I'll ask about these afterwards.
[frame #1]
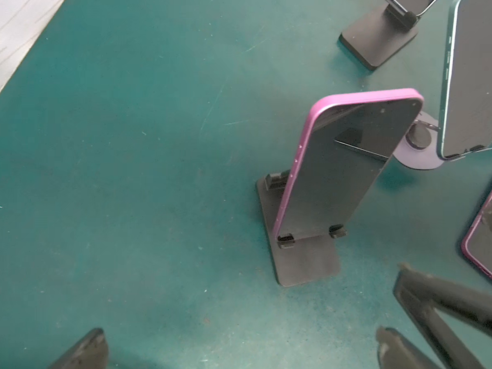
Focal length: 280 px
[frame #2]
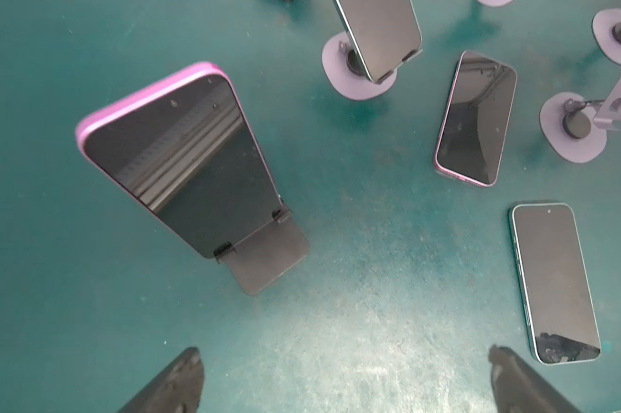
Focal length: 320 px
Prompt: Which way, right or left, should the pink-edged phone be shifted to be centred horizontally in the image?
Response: right

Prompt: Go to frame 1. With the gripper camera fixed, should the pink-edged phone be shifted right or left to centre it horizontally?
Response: left

